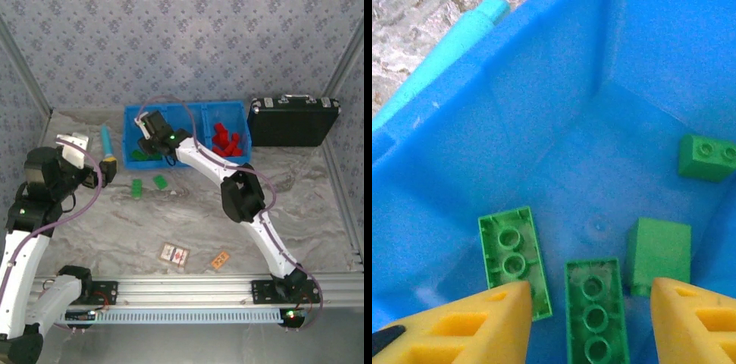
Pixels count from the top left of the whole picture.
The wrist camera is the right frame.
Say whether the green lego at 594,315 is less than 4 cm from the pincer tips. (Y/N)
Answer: N.
